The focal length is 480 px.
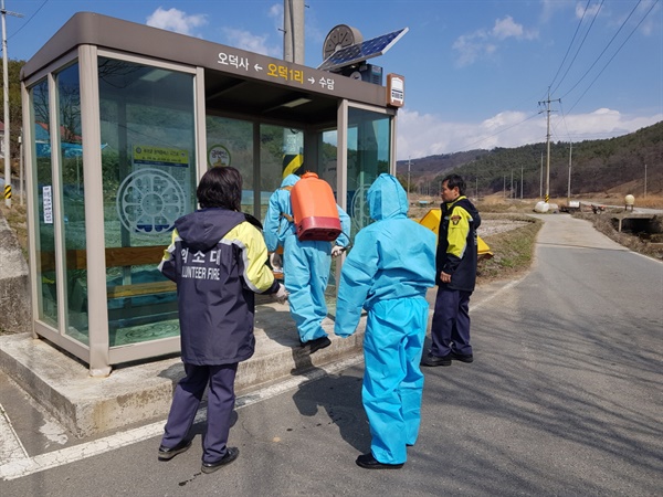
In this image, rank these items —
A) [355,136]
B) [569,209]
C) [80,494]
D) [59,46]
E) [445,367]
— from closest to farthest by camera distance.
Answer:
[80,494] < [59,46] < [445,367] < [355,136] < [569,209]

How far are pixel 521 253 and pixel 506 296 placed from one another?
5.97 metres

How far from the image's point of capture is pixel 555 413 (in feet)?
12.1

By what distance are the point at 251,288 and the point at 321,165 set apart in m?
5.10

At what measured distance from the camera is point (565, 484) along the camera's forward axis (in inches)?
107

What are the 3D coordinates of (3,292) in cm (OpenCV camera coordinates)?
(-348, 46, 514)

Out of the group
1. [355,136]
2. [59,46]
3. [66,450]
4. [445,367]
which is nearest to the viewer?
[66,450]

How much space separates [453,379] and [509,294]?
5084 mm

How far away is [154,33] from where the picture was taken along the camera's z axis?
388 centimetres

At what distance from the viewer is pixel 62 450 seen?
9.83ft

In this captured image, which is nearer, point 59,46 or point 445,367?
point 59,46

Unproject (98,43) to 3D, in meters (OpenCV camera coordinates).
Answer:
(-1.72, -1.52, 3.58)

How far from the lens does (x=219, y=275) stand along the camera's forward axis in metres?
2.68

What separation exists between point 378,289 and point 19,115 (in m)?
46.7

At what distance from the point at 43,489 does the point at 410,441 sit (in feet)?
6.85

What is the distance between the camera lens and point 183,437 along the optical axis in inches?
116

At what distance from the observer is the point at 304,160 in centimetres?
758

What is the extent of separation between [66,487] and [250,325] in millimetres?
1287

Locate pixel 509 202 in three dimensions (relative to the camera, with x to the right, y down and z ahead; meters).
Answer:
(22.43, -5.76, 60.78)

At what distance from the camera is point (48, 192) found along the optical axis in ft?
14.1

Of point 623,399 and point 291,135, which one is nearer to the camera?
point 623,399

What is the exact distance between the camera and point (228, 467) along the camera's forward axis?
2.83 meters

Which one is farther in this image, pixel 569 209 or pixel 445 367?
pixel 569 209
